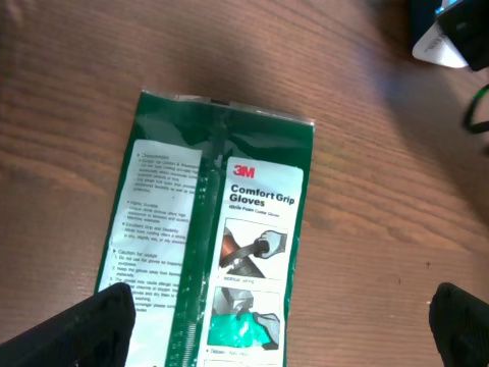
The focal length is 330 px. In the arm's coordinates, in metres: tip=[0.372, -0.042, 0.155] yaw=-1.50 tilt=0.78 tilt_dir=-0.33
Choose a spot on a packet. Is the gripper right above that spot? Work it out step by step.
Packet: pixel (201, 250)
Going straight down, the gripper lands at: (200, 281)
Offset right in the image ~ -0.002 m
Offset up in the image ~ 0.021 m
Image right, in the arm's axes = (cos(yaw), sin(yaw)) = (cos(-1.50), sin(-1.50)) = (0.071, -0.997)
Image up, in the arm's axes = (-sin(yaw), cos(yaw)) = (0.997, 0.071)
Move = offset right * image right + offset up * image up = -0.002 * (0.071, -0.997) + 0.021 * (0.997, 0.071) = (0.021, 0.003) m
Target = tip + move = (0.372, -0.042) + (0.021, 0.003) = (0.393, -0.039) m
Length of the move = sqrt(0.021**2 + 0.003**2) = 0.021 m
Lined up (within 0.02 m)? 0.021 >= 0.02, so no
